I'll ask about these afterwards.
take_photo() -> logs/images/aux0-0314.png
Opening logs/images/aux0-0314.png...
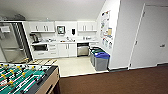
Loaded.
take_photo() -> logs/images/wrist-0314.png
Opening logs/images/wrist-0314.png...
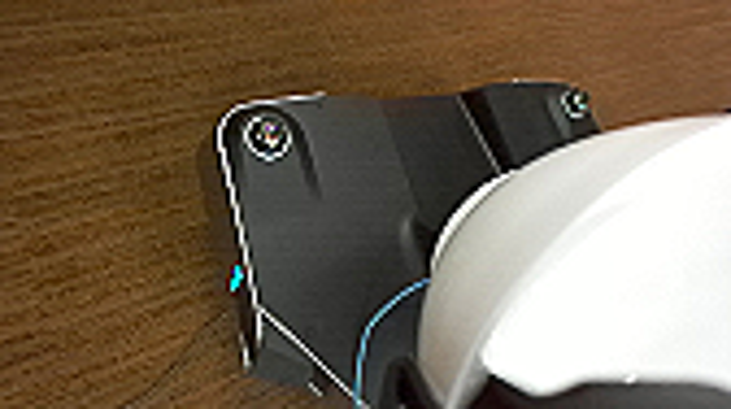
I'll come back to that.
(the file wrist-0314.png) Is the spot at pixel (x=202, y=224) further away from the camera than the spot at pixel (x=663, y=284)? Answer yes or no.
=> Yes.
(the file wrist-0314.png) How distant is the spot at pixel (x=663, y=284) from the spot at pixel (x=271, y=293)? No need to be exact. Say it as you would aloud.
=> Thirty-five centimetres.
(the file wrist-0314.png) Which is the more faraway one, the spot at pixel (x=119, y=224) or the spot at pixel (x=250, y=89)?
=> The spot at pixel (x=250, y=89).
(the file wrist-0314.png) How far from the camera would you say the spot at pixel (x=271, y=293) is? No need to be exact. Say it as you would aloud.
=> Forty-two centimetres.
